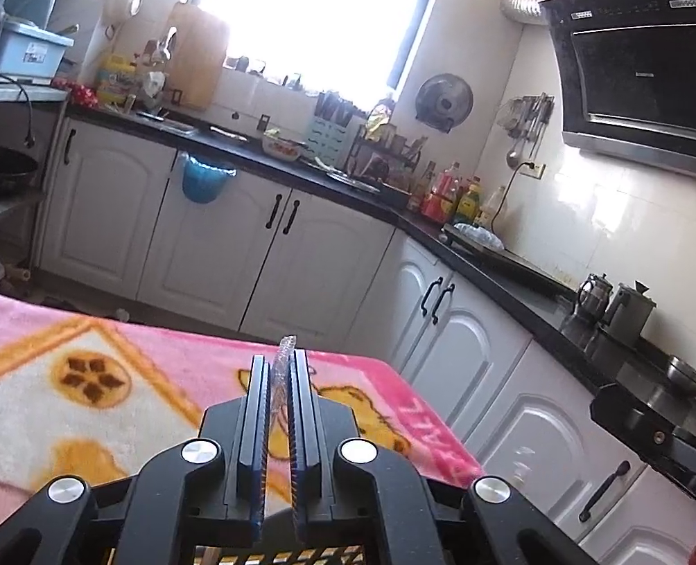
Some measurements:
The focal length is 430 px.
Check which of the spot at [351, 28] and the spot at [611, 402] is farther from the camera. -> The spot at [351, 28]
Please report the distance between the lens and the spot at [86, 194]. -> Approx. 1.25m
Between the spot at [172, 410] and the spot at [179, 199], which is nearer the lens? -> The spot at [172, 410]
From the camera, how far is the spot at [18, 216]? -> Approx. 1.15m
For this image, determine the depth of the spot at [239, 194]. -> Approx. 1.39m
